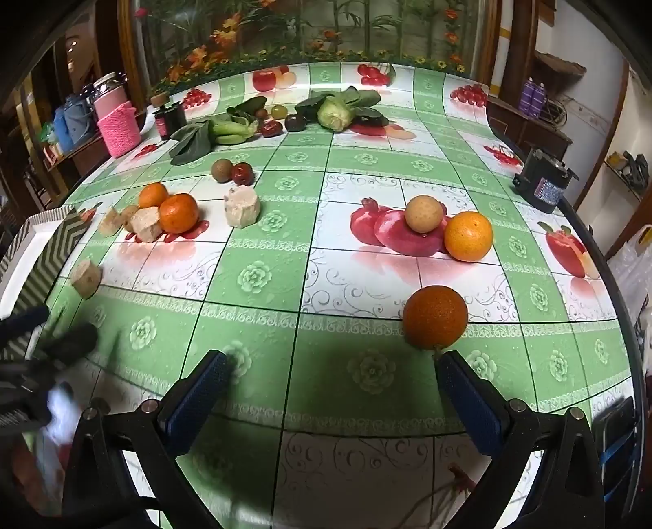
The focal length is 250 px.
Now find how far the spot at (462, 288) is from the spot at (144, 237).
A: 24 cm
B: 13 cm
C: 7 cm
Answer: A
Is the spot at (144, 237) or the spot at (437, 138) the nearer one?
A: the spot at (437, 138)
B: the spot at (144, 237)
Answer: B
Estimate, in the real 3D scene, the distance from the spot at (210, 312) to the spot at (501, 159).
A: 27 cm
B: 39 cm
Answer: B
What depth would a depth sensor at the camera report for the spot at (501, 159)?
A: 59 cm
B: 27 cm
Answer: B
